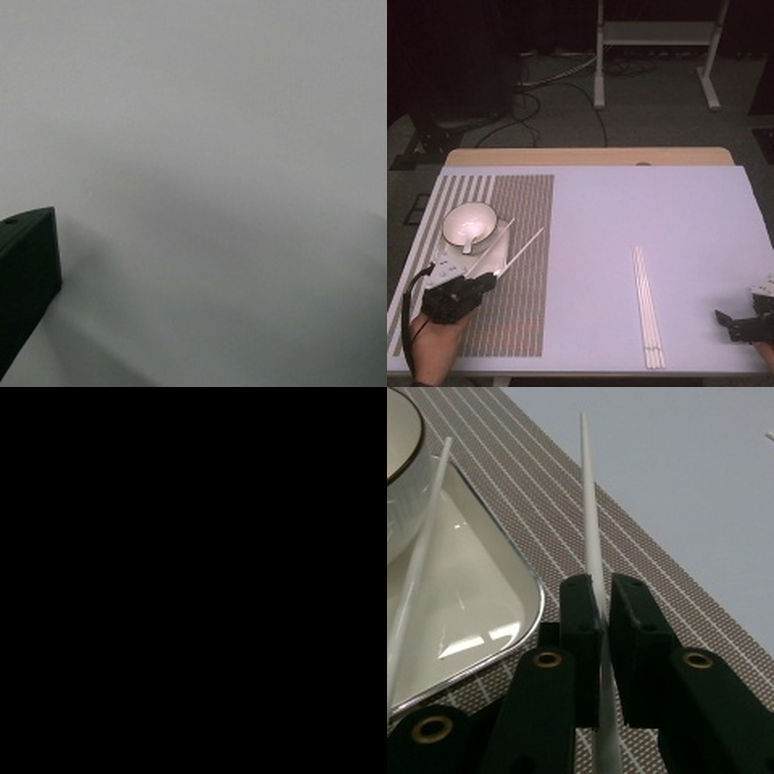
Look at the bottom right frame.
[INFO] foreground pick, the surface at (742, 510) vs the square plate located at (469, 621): the square plate located at (469, 621)
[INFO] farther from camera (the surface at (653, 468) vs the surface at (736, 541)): the surface at (653, 468)
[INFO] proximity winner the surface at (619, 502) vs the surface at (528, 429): the surface at (619, 502)
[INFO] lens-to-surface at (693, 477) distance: 26.4 centimetres
